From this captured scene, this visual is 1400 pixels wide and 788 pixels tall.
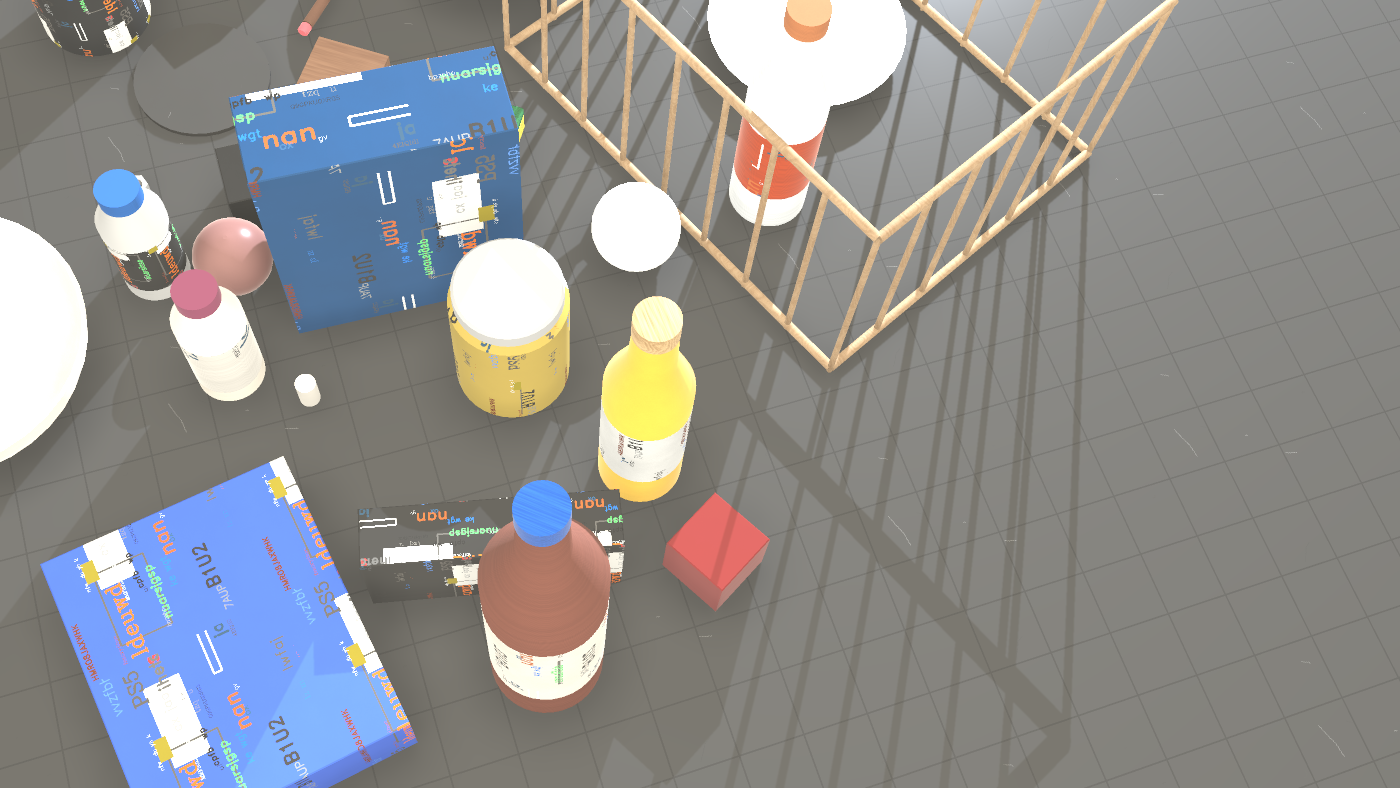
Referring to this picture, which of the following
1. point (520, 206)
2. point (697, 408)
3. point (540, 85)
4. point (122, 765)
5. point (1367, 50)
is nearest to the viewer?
point (122, 765)

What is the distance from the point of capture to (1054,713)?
3.516 ft

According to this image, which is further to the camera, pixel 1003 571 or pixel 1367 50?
pixel 1367 50

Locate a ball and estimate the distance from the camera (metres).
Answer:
(233, 254), 1.103 metres

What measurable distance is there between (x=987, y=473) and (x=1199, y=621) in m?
0.18

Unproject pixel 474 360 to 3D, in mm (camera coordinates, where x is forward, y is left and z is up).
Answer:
(1048, 152, 23)

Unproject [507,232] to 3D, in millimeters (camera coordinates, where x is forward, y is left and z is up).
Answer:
(1096, 135, 114)

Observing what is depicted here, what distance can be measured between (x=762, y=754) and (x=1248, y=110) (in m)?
0.68

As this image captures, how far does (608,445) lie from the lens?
1044mm

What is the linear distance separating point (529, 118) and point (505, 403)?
0.26m

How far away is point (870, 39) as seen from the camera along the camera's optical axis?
128.0 cm

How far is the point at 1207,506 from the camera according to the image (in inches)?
45.04

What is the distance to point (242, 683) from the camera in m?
0.98

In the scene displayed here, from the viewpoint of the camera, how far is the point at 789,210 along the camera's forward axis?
3.922ft

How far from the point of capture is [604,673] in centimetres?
105.8

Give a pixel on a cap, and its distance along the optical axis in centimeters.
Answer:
(307,390), 109.6 centimeters

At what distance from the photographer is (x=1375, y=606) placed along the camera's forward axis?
3.684 feet

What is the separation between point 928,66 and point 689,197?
239 millimetres

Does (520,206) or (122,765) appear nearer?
(122,765)
